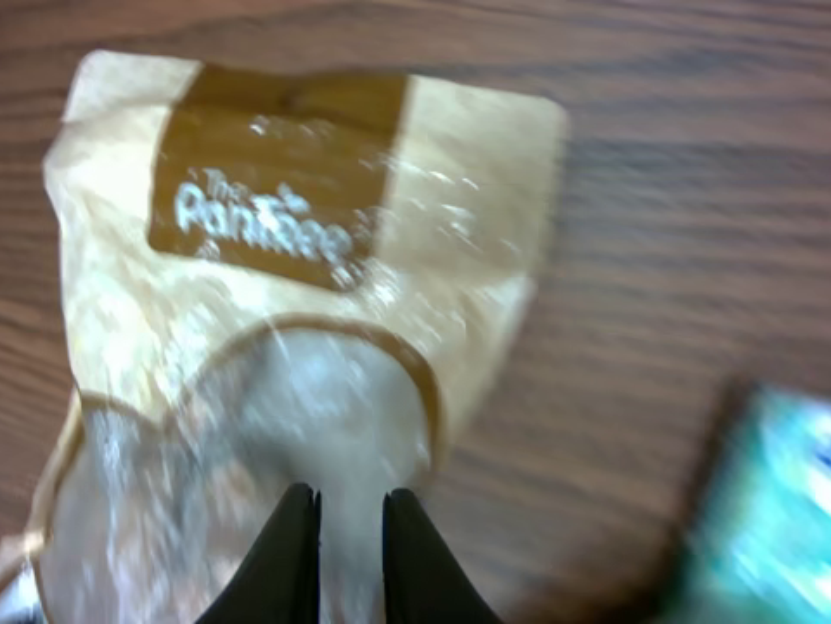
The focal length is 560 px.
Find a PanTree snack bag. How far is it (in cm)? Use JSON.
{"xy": [305, 215], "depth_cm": 15.8}
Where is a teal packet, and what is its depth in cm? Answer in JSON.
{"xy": [805, 548], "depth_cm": 13.3}
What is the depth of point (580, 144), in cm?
15.9
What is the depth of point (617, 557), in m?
0.17
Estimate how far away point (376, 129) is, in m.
0.16
